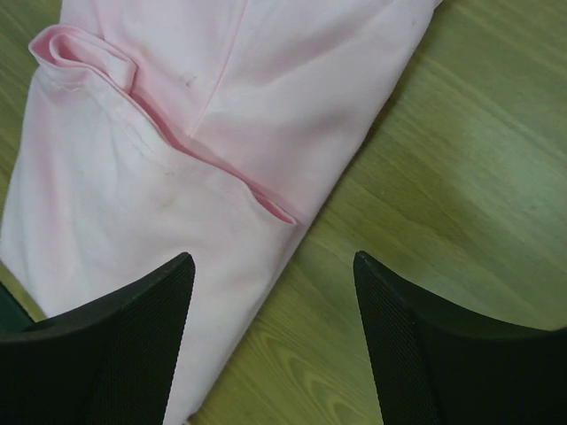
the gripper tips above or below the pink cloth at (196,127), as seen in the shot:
below
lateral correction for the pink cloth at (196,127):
left
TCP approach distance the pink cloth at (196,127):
9.6 cm
